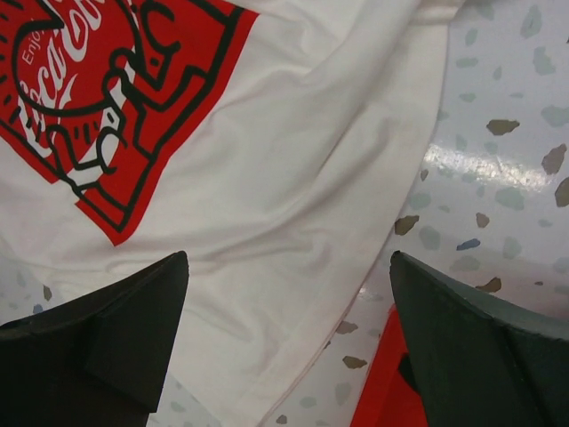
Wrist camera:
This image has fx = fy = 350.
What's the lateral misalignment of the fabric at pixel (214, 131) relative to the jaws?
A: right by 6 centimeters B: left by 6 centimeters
B
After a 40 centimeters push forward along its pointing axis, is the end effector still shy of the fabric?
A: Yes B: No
B
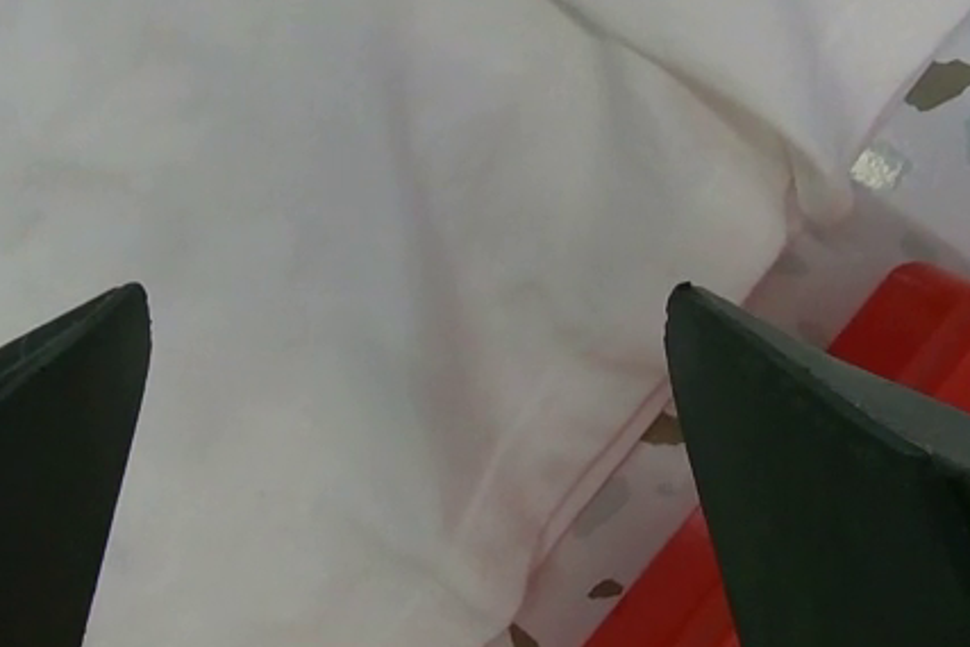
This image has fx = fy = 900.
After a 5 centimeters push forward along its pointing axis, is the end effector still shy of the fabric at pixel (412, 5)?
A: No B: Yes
B
